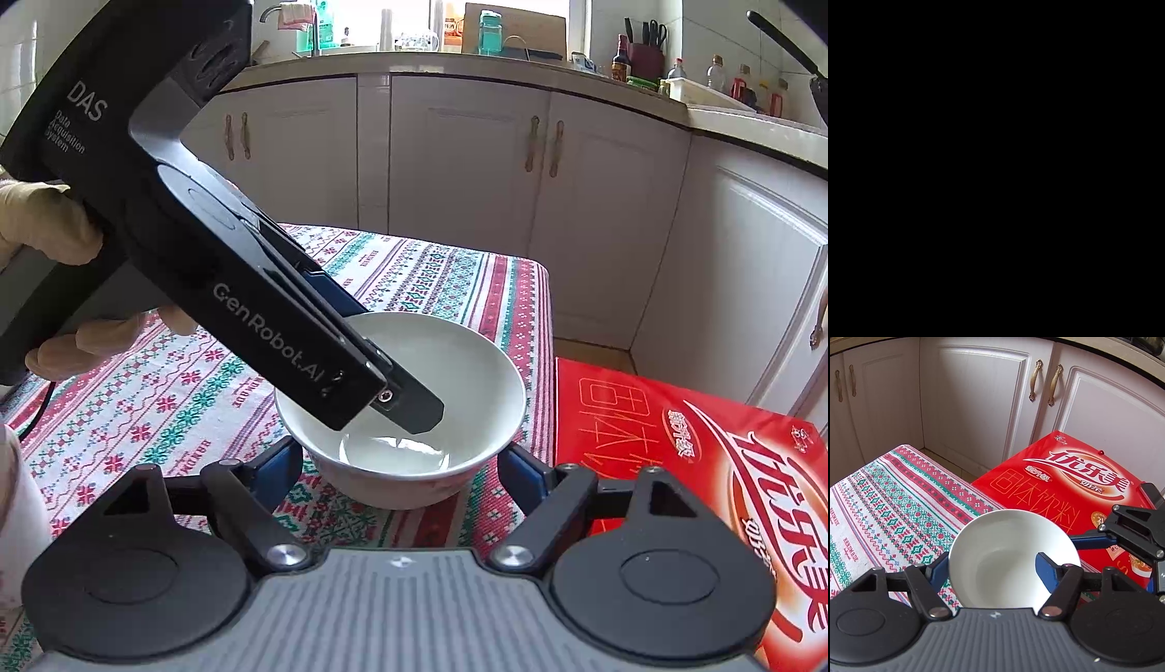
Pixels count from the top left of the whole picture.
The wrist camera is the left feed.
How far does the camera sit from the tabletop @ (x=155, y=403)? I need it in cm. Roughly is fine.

That's 22 cm.

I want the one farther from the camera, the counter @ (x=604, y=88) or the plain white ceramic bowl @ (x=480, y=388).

The counter is deeper.

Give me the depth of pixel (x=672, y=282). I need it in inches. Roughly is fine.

It's 31 in away.

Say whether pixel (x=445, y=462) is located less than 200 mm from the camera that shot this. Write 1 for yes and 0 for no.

1

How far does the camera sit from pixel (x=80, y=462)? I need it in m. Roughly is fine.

The depth is 0.18 m.

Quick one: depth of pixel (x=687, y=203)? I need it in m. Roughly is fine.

The depth is 0.70 m.

